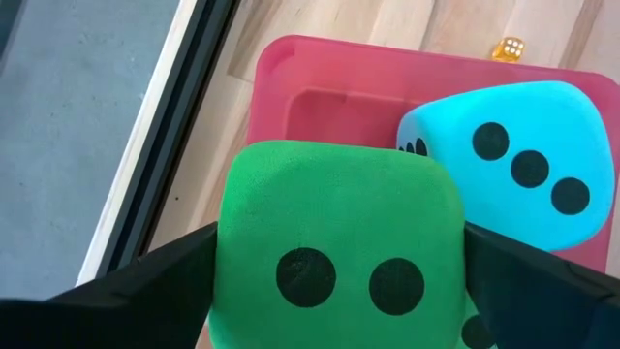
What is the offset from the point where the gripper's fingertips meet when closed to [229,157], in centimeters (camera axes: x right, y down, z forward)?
(-7.1, -3.3, 11.9)

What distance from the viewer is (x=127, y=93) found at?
3.480ft

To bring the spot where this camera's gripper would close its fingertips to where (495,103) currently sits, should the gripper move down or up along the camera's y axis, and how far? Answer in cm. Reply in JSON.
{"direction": "up", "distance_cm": 5.3}

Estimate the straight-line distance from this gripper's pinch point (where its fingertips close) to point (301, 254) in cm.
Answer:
2.7

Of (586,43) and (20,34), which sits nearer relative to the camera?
(586,43)

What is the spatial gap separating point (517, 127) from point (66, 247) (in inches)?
52.93

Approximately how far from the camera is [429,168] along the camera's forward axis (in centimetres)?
9.1

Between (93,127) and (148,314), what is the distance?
1.248 metres

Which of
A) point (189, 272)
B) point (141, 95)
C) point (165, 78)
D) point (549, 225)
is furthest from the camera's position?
point (141, 95)

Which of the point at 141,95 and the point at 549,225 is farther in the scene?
the point at 141,95

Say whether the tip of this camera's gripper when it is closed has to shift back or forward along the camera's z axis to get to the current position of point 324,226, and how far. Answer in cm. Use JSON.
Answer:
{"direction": "back", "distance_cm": 2.3}

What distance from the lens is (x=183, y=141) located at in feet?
0.737

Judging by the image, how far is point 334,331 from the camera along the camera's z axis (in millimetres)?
85

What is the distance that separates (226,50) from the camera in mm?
228

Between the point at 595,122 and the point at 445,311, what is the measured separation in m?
0.122

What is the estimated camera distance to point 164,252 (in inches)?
3.10

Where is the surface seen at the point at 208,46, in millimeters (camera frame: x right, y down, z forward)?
(-71, -90, 213)

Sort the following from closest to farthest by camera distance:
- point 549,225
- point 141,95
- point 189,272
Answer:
point 189,272 → point 549,225 → point 141,95

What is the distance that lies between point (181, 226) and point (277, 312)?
0.167 metres

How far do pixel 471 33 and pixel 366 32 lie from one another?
0.245 ft

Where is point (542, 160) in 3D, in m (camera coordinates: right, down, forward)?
(0.104, -0.008, 0.140)

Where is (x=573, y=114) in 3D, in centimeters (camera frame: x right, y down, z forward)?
(11.8, -2.8, 14.0)

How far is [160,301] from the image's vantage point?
0.068 meters

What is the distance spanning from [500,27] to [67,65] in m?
1.332

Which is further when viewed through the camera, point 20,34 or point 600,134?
point 20,34

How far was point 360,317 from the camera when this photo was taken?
85 millimetres

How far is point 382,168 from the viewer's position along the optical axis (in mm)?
89
